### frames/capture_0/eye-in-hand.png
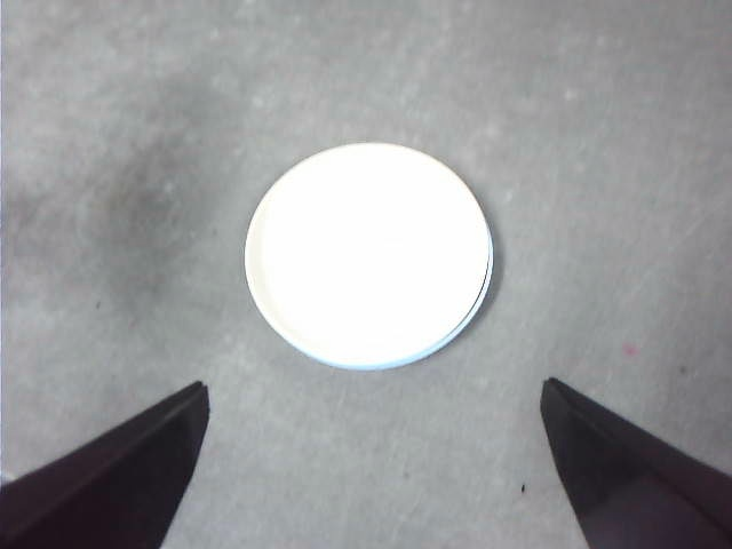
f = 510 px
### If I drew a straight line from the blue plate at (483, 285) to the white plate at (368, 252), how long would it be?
That's roughly 108 millimeters.

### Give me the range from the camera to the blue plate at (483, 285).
Around 412 millimeters.

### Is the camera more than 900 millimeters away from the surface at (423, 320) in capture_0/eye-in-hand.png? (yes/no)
no

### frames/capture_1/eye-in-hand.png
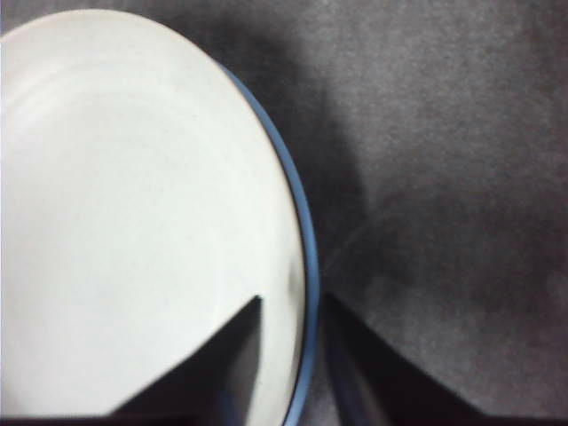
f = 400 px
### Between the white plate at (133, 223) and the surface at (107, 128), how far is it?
I'd say 44 millimeters.

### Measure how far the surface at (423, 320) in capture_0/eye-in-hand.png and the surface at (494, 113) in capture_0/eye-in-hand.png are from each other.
Around 238 millimeters.

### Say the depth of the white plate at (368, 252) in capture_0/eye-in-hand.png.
It's about 461 millimeters away.

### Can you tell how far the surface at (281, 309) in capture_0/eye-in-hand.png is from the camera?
Roughly 432 millimeters.

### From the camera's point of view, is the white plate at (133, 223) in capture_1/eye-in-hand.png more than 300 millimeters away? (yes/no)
no

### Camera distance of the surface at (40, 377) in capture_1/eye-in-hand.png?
It's 188 millimeters away.

